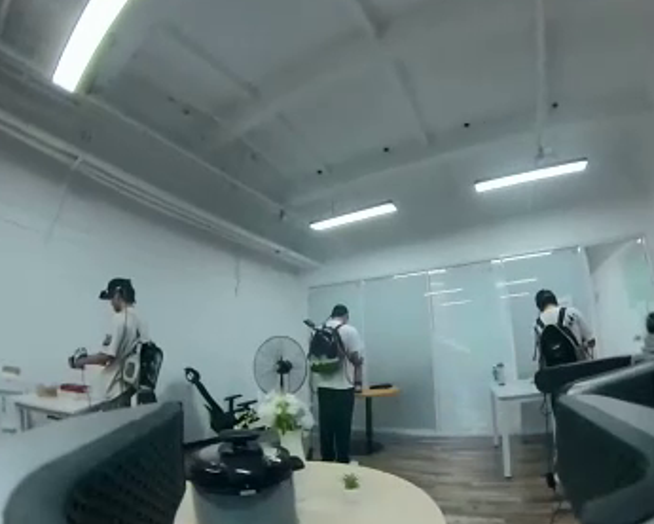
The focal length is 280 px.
depth to the spot at pixel x=323, y=412 - 2.68m
nearest pick (the spot at pixel x=417, y=160, the spot at pixel x=381, y=194) - the spot at pixel x=417, y=160
depth at the spot at pixel x=224, y=50 - 2.33m
the spot at pixel x=160, y=173 camera depth - 3.38m
measured depth of the spot at pixel x=609, y=293 - 2.54m
the spot at pixel x=376, y=488 distance to camera - 0.81m
